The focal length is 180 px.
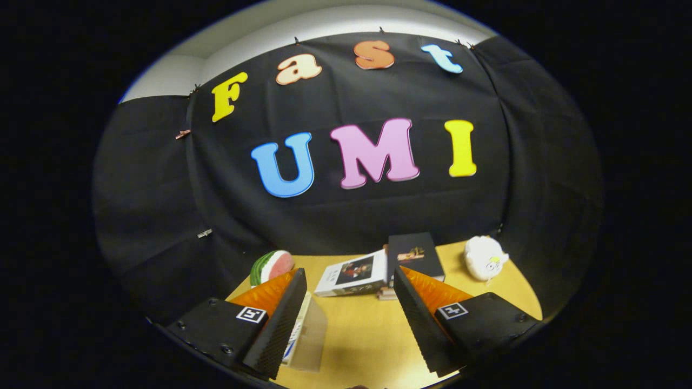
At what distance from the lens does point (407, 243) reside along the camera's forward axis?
619mm

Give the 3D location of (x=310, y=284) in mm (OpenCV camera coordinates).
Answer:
(-166, 388, 636)

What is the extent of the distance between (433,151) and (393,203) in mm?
353

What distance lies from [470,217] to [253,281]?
3.641ft

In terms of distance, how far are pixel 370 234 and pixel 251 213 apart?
67.0 cm

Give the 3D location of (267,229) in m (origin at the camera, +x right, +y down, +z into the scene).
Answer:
(-0.475, 0.181, 0.914)

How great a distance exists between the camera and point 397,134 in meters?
0.73

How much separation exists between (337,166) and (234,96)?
821 mm

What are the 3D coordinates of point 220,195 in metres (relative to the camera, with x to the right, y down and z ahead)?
(-0.793, -0.039, 0.867)

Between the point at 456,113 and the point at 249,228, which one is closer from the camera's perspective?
the point at 456,113

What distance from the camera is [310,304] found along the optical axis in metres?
0.36

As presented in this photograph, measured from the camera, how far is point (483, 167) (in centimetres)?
73.6

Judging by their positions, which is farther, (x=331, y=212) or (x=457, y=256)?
(x=331, y=212)

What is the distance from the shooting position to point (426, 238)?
2.057 feet

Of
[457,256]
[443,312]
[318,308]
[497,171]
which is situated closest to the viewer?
[443,312]

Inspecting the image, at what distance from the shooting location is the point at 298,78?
0.66m

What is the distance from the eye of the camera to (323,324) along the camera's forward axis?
387 millimetres

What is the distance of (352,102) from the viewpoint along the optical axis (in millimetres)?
699

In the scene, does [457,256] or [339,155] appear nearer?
[457,256]

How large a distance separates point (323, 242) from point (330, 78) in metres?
0.99

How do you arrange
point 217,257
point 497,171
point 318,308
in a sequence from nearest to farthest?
point 318,308 < point 497,171 < point 217,257

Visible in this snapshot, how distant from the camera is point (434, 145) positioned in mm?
733

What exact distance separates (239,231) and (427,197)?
1095 millimetres
